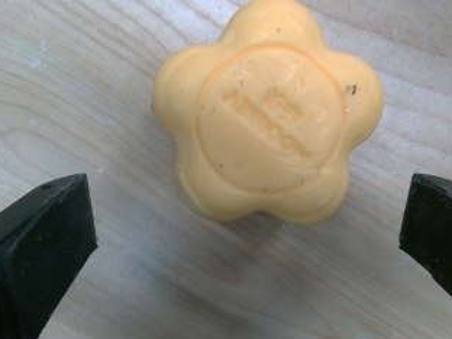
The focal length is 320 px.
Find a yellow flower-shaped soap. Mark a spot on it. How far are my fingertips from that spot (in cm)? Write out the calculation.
Where the fingertips would meet: pixel (254, 192), depth: about 11.2 cm
Yellow flower-shaped soap: pixel (270, 100), depth: about 7.9 cm
Ahead = object depth - fingertip depth = 7.9 - 11.2 = -3.3 cm
Right of the fingertips: about 0.1 cm
Down from the fingertips: about -2.5 cm
Straight-line distance = sqrt(ahead^2 + right^2 + down^2) = sqrt((-3.3)^2 + 0.1^2 + (-2.5)^2) = 4.1 cm
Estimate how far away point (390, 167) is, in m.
0.117
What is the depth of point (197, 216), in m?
0.119
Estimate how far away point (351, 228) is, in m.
0.120
